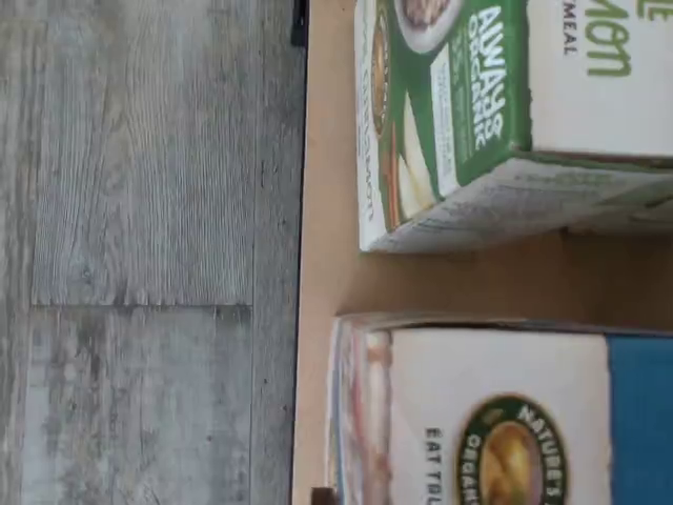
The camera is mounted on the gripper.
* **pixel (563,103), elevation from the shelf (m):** 0.202
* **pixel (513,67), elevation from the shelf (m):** 0.201
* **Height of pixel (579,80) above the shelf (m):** 0.201
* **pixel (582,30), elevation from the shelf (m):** 0.201
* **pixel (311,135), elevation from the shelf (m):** 0.000
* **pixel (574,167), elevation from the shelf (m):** 0.196
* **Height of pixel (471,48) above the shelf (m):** 0.186
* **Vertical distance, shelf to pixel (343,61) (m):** 0.000
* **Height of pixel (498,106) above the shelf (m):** 0.197
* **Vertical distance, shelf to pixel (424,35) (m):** 0.148
